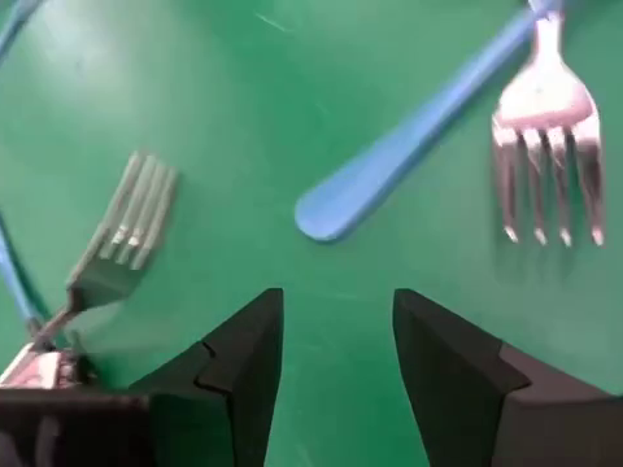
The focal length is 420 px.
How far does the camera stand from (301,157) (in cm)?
16.5

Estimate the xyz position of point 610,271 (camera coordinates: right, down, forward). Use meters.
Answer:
(0.079, 0.010, 0.113)

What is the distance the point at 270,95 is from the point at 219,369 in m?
0.14

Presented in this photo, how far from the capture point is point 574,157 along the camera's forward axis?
125 mm

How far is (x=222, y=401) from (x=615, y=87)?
5.57 inches

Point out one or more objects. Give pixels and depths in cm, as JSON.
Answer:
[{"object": "blue handle", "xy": [399, 144], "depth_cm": 14.8}]

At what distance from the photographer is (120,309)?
176mm

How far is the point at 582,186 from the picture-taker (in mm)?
121

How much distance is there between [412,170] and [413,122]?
0.72 inches

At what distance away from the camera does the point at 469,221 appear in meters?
0.13

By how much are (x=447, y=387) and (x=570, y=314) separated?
0.06 m

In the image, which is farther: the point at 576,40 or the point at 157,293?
the point at 157,293

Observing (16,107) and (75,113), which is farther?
(16,107)

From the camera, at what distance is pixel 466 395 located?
69 mm

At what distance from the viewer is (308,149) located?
0.17m

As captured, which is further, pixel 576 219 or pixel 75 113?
pixel 75 113

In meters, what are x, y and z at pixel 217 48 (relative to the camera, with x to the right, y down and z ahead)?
(-0.047, -0.092, 0.207)

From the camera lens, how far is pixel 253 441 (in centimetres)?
7.2
